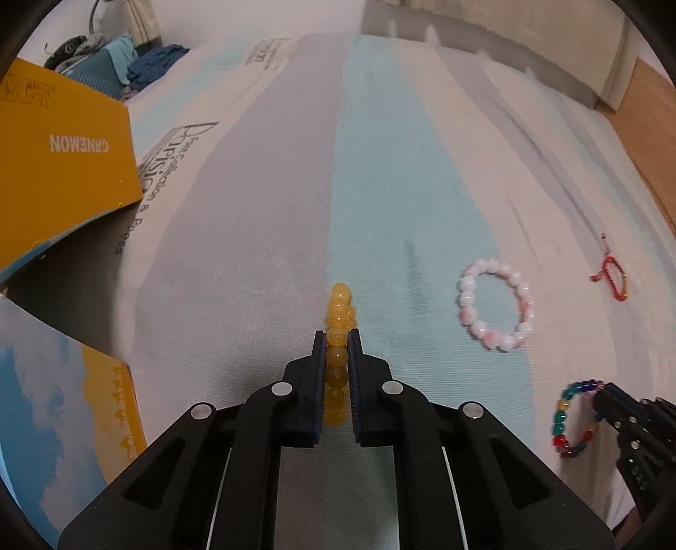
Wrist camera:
[request] how far between the spot at [419, 310] and the spot at [239, 82]
Answer in cm.
[reply] Roughly 58.2 cm.
[request] Seen from the camera, which is farther off, the spot at [465, 79] or the spot at [294, 192]?
[reply] The spot at [465, 79].
[request] which one closer to camera, the spot at [239, 82] or the spot at [176, 175]?
[reply] The spot at [176, 175].
[request] Length of the straight line joining the spot at [256, 376] and the spot at [309, 105]? Answer in cm.
[reply] Roughly 37.3 cm.
